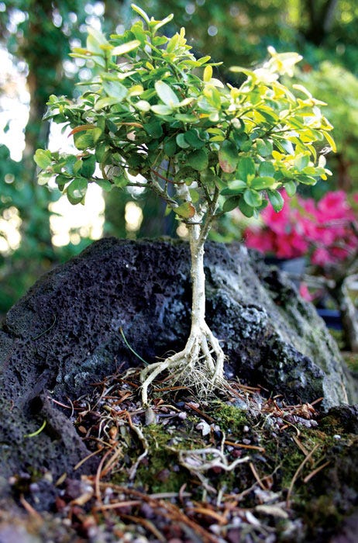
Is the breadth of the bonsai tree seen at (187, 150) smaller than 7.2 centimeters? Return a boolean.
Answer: False
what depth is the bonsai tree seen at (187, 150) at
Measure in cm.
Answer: 34.6 centimeters.
